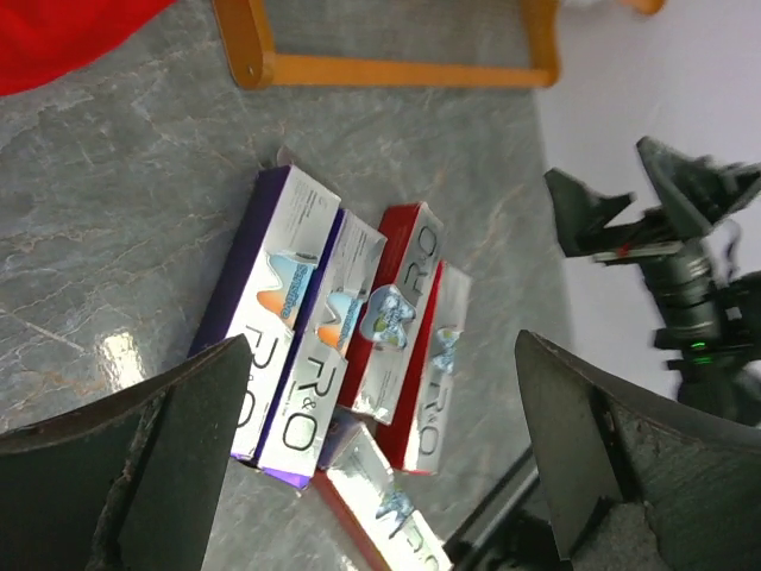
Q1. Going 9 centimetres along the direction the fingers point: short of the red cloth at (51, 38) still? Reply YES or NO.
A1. YES

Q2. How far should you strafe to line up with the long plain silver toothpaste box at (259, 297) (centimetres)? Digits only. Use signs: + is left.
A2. 7.8

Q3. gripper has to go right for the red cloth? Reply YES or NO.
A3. NO

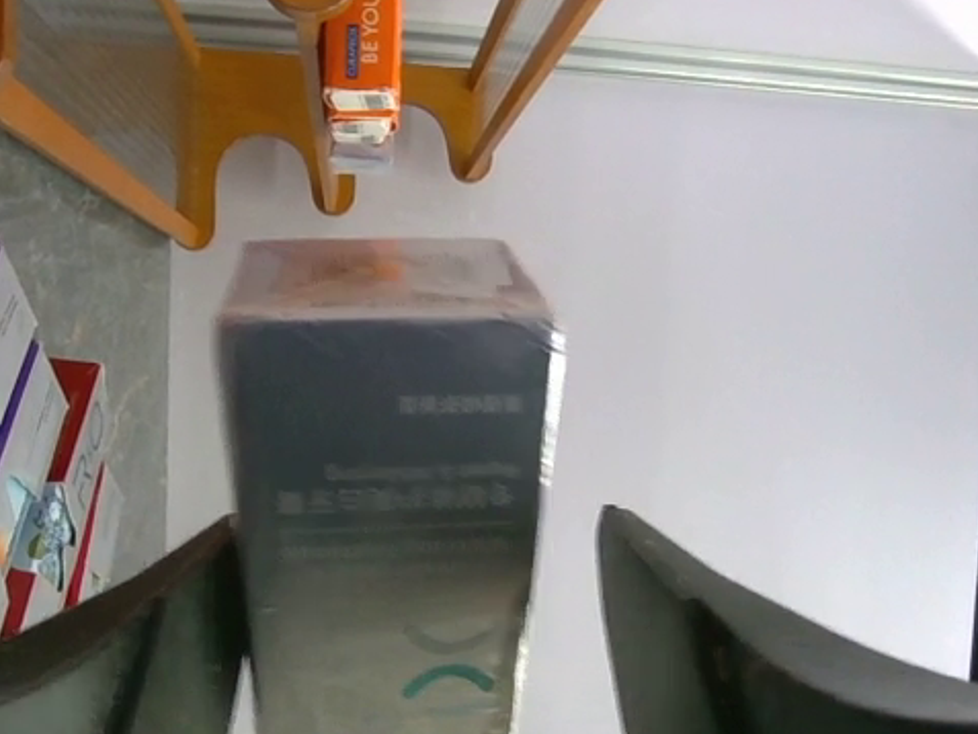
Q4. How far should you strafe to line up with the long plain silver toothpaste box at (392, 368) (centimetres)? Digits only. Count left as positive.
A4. 0.3

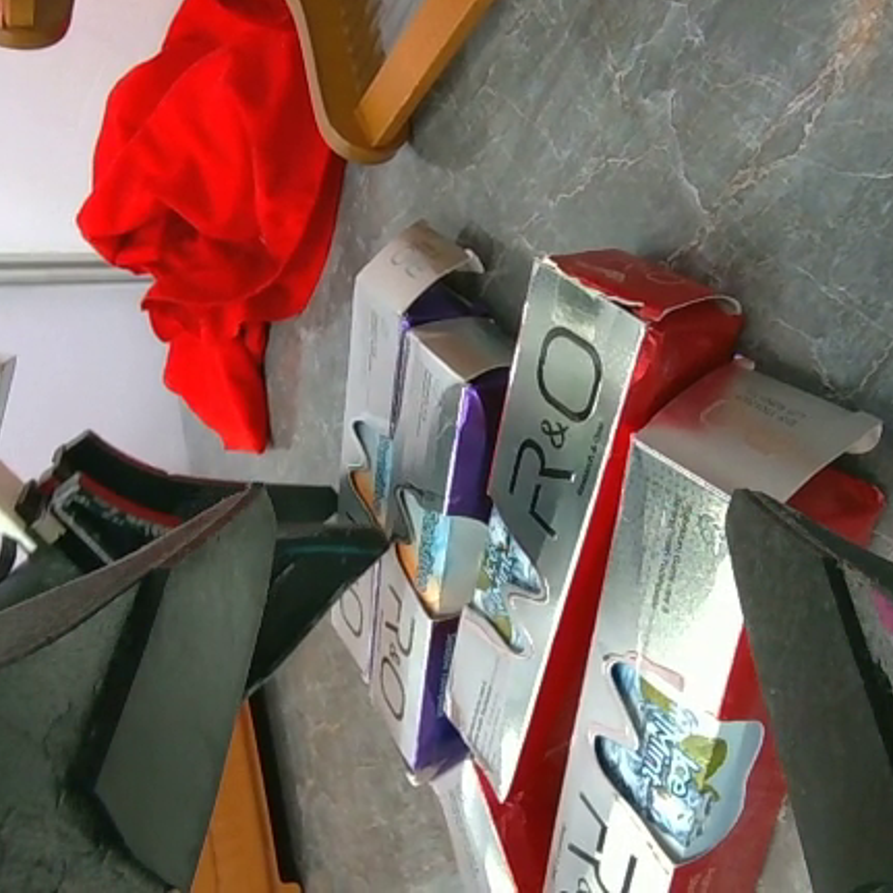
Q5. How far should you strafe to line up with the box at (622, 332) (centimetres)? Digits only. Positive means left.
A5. -3.1

